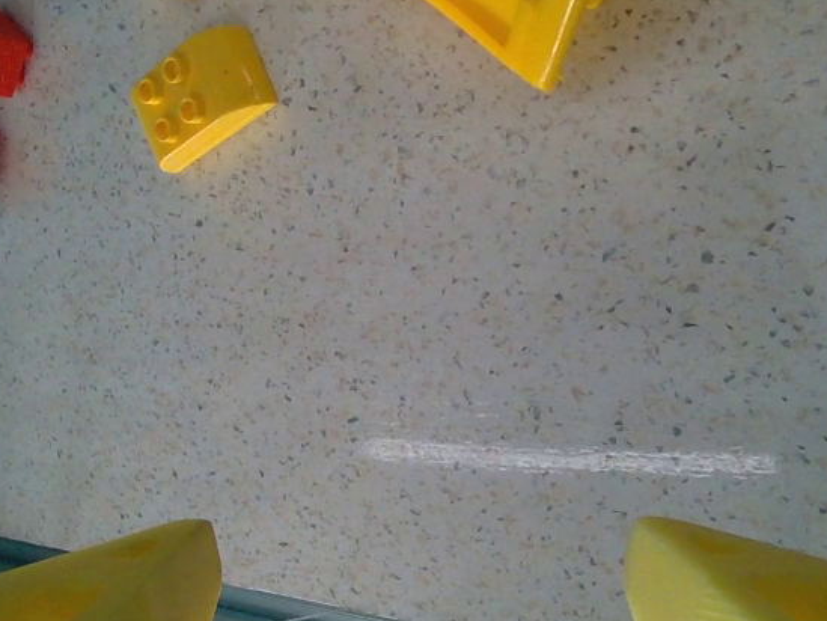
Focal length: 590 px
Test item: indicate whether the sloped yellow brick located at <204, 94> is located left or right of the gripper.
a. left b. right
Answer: a
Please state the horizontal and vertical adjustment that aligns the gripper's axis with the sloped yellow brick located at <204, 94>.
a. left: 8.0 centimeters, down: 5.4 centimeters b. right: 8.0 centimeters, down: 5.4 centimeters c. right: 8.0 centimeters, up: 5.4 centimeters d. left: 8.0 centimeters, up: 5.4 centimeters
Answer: d
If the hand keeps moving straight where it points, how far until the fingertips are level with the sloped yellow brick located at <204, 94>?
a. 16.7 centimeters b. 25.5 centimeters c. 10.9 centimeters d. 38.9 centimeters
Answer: a
